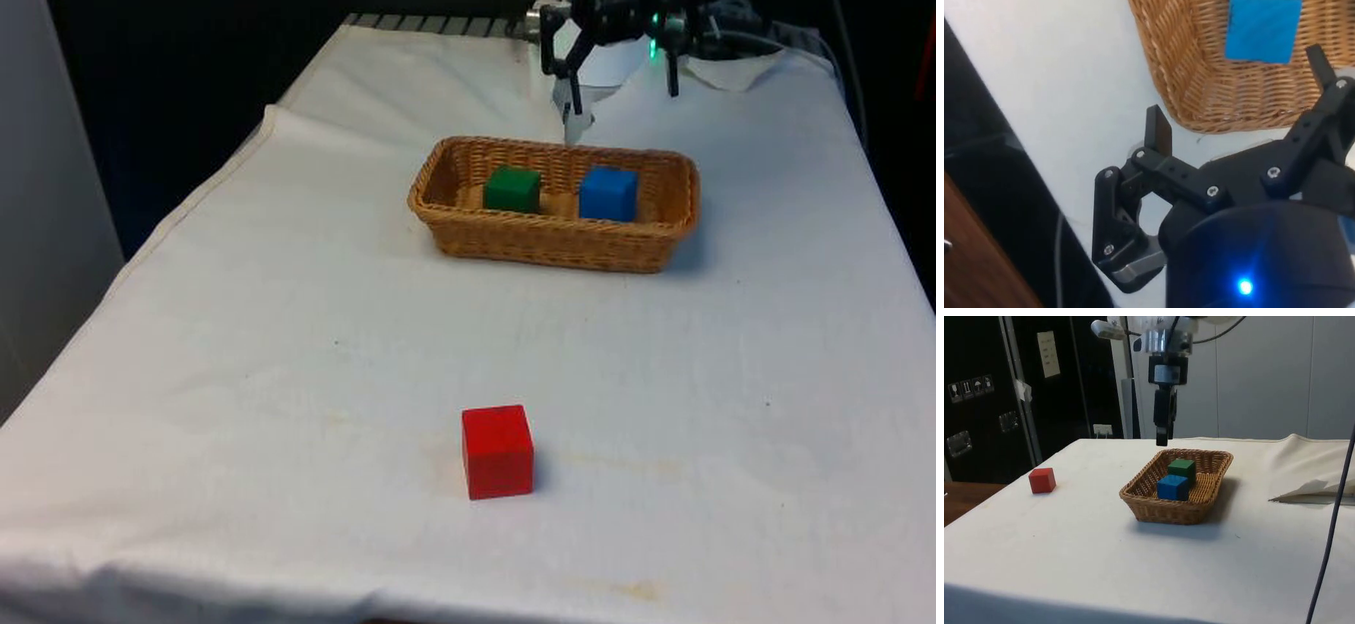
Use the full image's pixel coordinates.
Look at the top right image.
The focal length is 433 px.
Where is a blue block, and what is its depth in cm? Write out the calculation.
Location: (1264, 15)
Endpoints: (1228, 14), (1299, 20)
Span in the image = √((1299 - 1228)² + (20 - 14)²) = 71 px
Actual span ≈ 4.9 cm
Depth = focal length · actual span / span in the image = 433 · 4.9 / 71 = 29.9 cm
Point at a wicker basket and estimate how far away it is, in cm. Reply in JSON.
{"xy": [1180, 71], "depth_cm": 37.8}
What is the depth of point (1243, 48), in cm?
32.2
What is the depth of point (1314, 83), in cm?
37.8
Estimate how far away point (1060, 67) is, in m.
0.45
